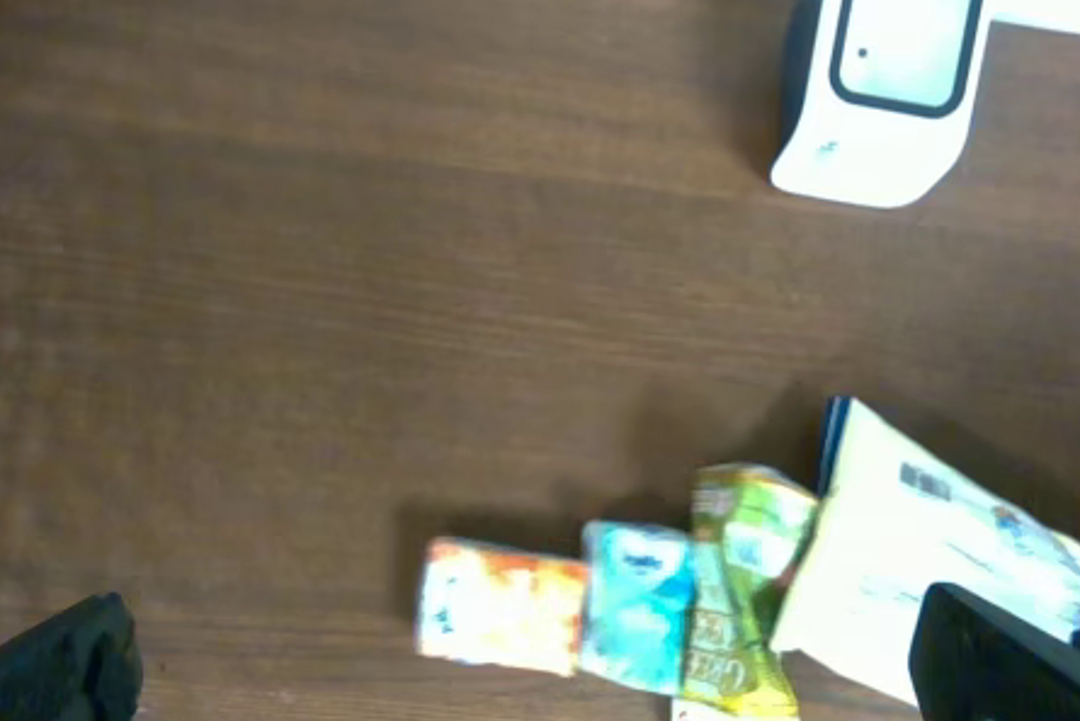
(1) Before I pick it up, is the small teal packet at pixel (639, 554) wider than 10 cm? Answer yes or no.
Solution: No.
